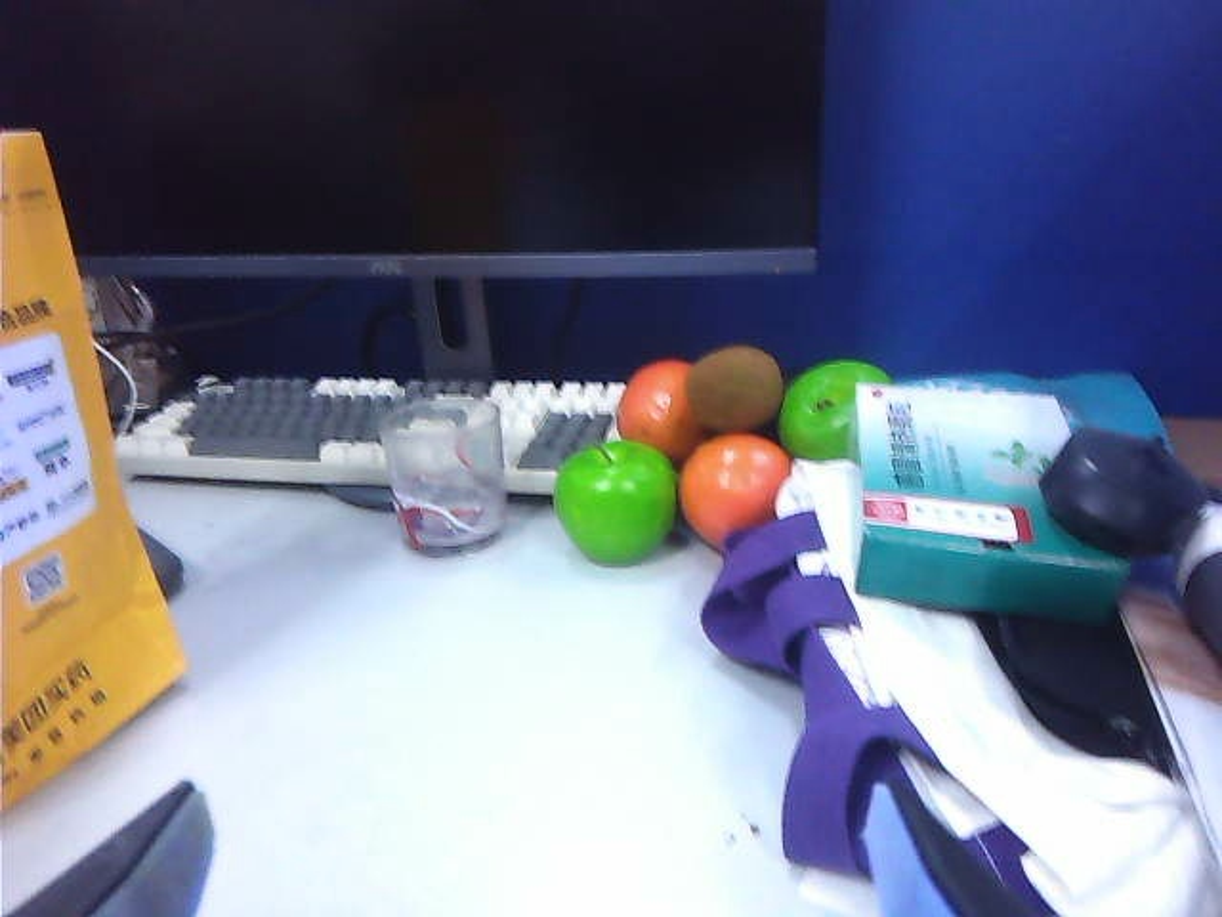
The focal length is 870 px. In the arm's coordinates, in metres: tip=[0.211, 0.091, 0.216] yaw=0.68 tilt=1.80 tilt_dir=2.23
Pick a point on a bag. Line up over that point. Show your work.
Bag: at (58, 476)
Where the gripper would land: below the image
Error right in the image ~ -0.245 m
Error up in the image ~ 0.277 m
Image right, in the arm's axes = (cos(yaw), sin(yaw)) = (cos(0.68), sin(0.68)) = (0.778, 0.629)
Image up, in the arm's axes = (-sin(yaw), cos(yaw)) = (-0.629, 0.778)
Move = error right * image right + error up * image up = -0.245 * (0.778, 0.629) + 0.277 * (-0.629, 0.778) = (-0.365, 0.061) m
New position = tip + move = (0.211, 0.091) + (-0.365, 0.061) = (-0.154, 0.152) m
Distance to move = sqrt((-0.365)**2 + 0.061**2) = 0.370 m
Lined up before moving (within 0.02 m)? 0.370 >= 0.02, so no
